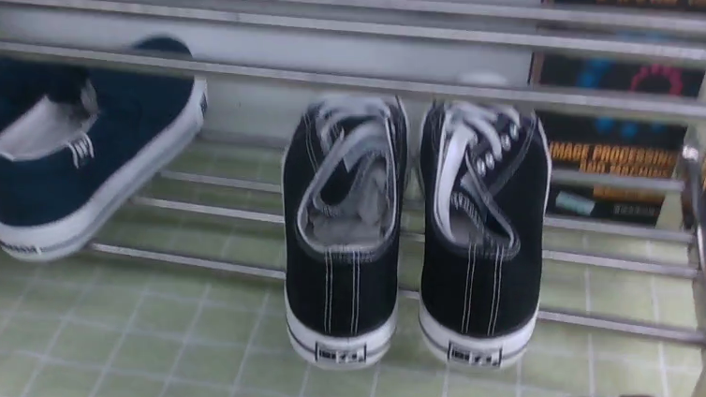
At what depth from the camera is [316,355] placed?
494 millimetres

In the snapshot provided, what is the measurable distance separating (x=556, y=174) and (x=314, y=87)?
28.1 cm

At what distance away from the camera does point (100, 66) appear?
518 millimetres

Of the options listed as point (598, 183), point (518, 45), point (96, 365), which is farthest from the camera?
point (598, 183)

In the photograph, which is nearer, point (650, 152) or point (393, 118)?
point (393, 118)

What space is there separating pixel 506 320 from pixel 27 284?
1.299 feet

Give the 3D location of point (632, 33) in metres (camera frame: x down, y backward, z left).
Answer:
(-0.097, -0.532, -0.164)

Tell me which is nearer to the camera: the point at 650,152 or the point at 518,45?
the point at 518,45

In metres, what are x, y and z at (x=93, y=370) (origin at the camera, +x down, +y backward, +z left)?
(0.124, -0.594, 0.187)

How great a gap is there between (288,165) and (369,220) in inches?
4.03

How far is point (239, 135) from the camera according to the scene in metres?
0.808

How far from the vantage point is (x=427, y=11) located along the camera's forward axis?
56.7cm

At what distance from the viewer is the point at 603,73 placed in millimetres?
670

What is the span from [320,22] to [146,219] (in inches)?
10.69

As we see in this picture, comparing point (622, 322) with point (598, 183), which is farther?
point (598, 183)

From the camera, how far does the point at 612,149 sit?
2.300 ft

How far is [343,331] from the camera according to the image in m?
0.476

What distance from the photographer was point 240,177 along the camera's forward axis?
0.782 m

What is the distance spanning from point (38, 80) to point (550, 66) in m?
0.393

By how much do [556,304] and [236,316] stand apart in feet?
0.791

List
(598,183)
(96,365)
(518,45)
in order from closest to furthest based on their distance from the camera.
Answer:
(518,45) < (96,365) < (598,183)

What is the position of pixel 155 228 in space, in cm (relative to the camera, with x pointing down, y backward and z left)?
(2.6, -72.4, 17.0)

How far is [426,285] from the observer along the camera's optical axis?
1.659 ft
